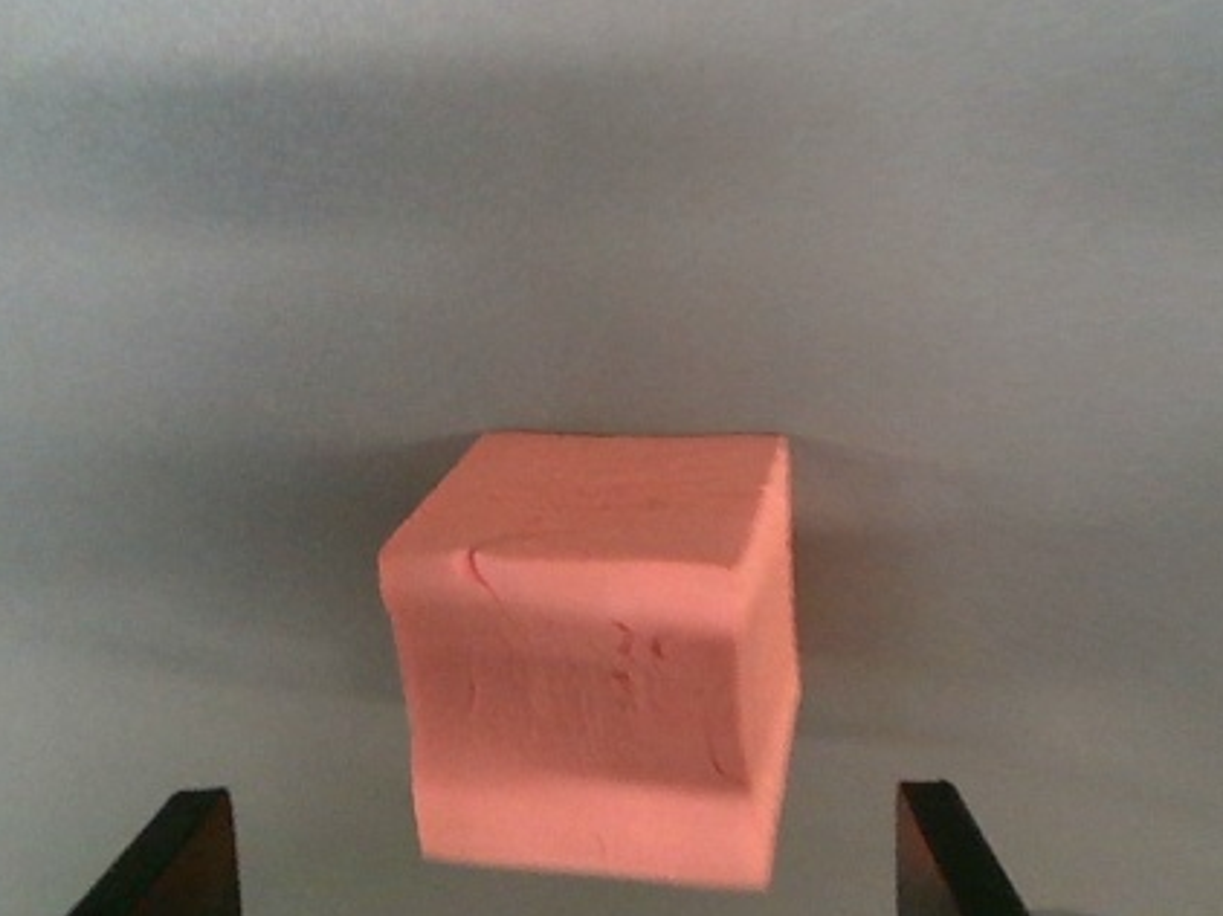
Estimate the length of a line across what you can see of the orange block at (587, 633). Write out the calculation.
Actual size ≈ 8.0 cm
Endpoints: (585, 875), (590, 437)
Size in the image = √((590 − 585)² + (875 − 437)²) = 438 px
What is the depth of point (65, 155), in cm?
23.2
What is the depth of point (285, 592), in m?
0.255
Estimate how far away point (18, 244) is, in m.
0.241
